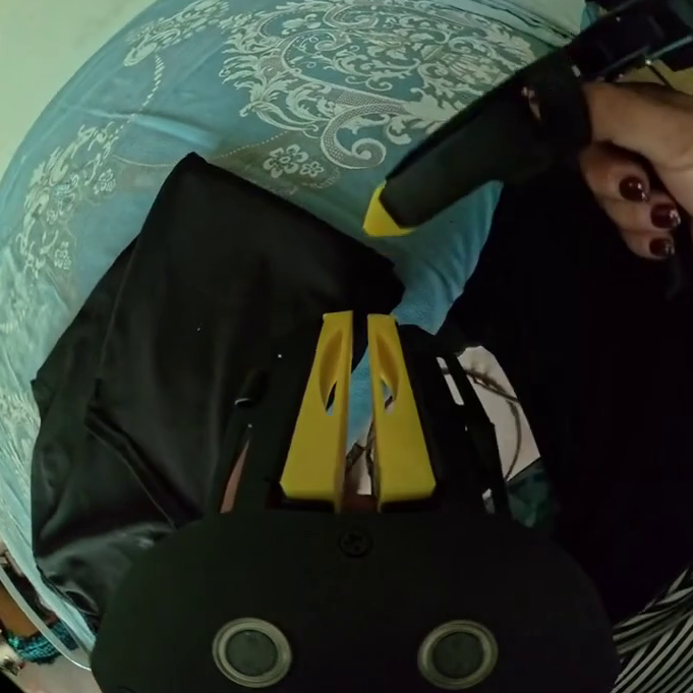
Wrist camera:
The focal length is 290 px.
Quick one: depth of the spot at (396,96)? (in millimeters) Close to 213 millimeters.
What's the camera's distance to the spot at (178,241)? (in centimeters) 21.1 centimeters from the camera.
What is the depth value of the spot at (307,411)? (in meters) 0.082 meters from the camera.
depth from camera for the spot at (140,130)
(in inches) The depth is 9.9 inches.
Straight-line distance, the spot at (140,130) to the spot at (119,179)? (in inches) It's about 3.0 inches.
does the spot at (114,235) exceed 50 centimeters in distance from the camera no
